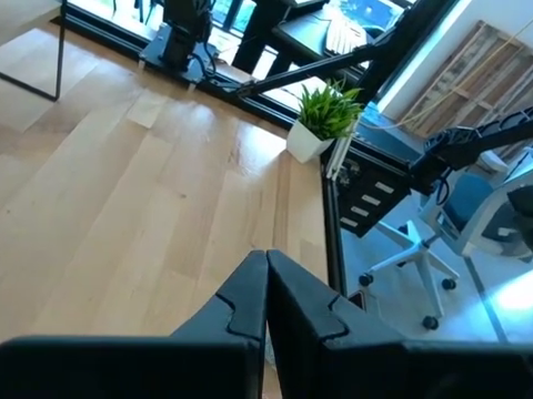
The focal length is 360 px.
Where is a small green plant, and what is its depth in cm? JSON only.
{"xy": [331, 110], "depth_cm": 62.8}
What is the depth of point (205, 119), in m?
0.69
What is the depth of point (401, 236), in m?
2.02
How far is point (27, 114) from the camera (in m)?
0.51
